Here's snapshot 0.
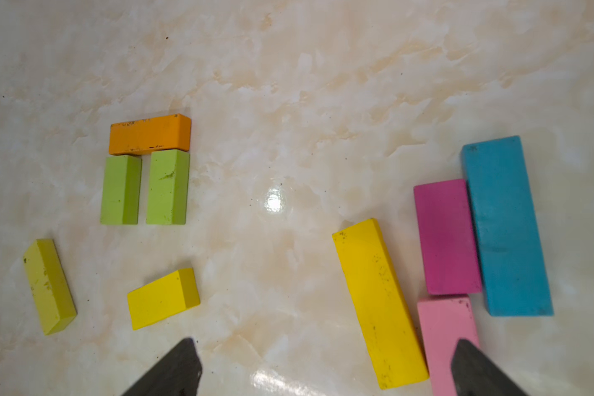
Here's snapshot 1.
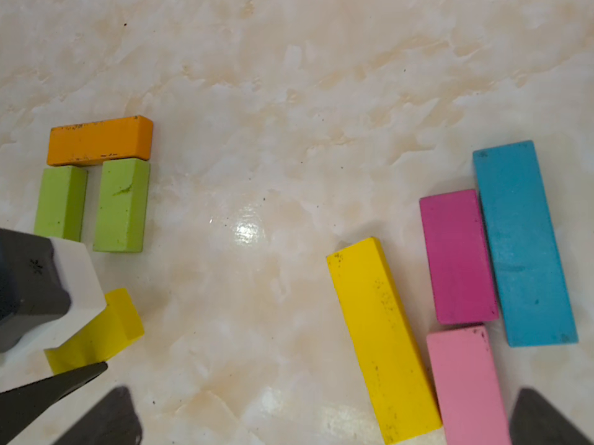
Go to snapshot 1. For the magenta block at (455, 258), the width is 3.0 centimetres.
